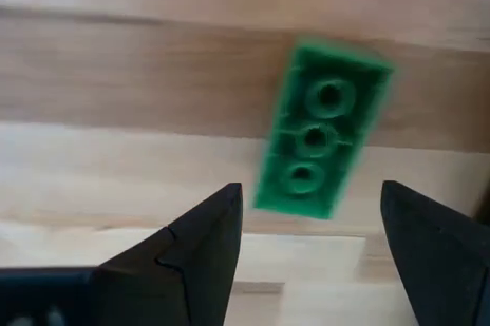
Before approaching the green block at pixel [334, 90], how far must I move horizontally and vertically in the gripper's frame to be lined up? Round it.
Right: 1cm, up: 3cm
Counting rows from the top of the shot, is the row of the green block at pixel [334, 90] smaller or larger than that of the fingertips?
Smaller
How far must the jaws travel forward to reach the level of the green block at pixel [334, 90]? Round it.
Approximately 2cm
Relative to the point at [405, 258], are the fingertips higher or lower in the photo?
Higher
